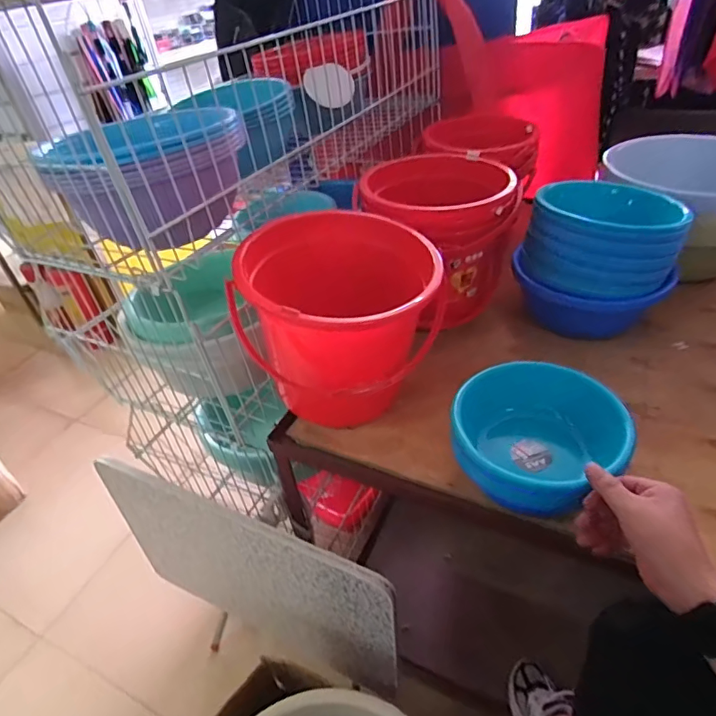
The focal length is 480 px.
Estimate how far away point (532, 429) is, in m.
0.535
